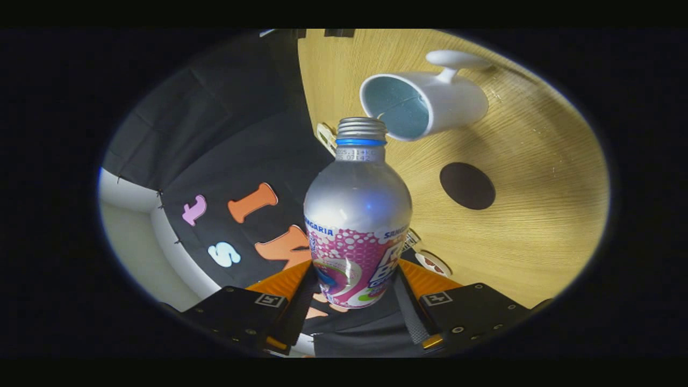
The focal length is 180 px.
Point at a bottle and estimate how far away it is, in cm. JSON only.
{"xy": [357, 203], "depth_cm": 7.9}
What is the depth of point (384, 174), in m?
0.087
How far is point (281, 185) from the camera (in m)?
0.659
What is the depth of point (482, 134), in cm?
11.5
